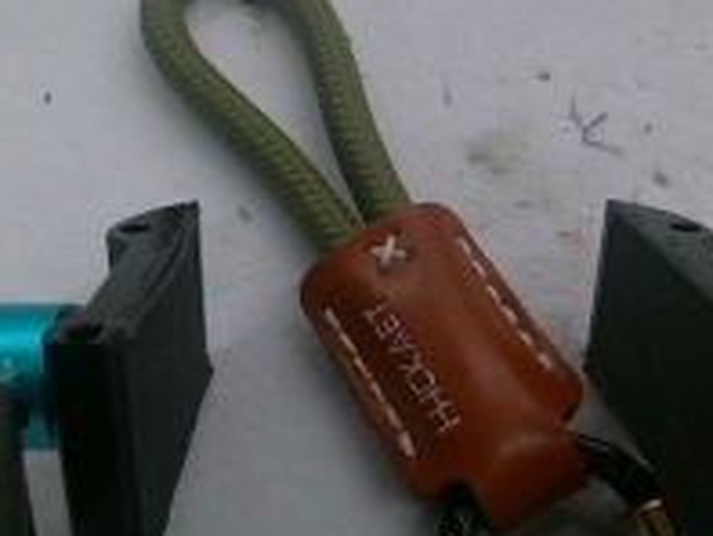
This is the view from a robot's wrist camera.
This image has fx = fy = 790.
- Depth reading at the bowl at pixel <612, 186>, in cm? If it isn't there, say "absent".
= absent
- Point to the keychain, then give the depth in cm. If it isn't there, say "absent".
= <439, 356>, 9.4 cm
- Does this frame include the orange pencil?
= no
